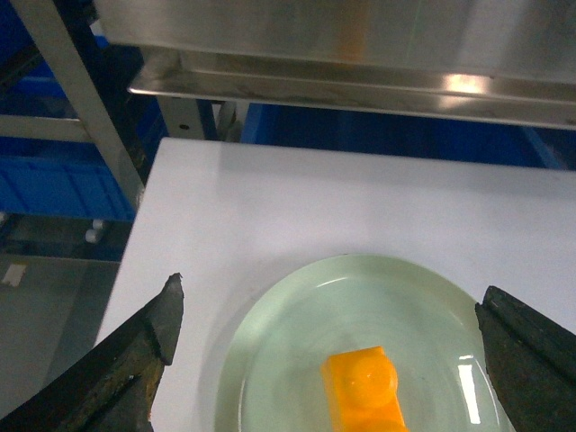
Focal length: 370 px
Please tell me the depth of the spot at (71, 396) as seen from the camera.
6.5 cm
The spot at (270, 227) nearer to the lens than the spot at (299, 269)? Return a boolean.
false
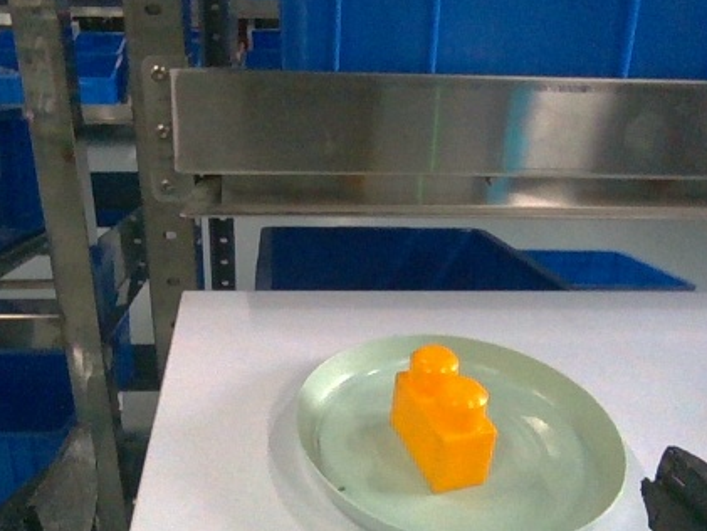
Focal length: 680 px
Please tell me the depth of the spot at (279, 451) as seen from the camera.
37.8 cm
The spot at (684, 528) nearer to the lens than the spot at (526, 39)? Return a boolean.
true
